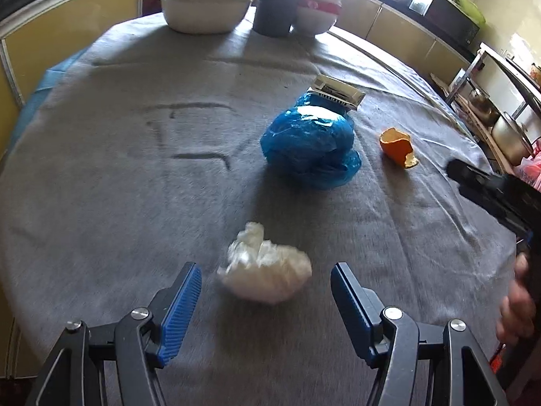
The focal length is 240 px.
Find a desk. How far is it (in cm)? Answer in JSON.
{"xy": [89, 186], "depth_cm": 15.6}
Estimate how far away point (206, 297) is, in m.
0.141
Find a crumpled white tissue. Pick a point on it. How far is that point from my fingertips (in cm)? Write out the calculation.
Where the fingertips would meet: pixel (263, 267), depth ≈ 13.1 cm
Crumpled white tissue: pixel (265, 272), depth ≈ 12.0 cm
Ahead = object depth − fingertip depth = 12.0 − 13.1 = -1.1 cm
Right of the fingertips ≈ 0.1 cm
Down from the fingertips ≈ 0.0 cm
Straight-line distance = √(ahead² + right² + down²) = √((-1.1)² + 0.1² + 0.0²) = 1.1 cm
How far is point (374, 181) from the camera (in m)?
0.227
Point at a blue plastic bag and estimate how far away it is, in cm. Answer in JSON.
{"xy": [310, 145], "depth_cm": 15.0}
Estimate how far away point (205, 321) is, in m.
0.133
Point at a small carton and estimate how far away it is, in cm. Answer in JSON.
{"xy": [337, 91], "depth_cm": 18.4}
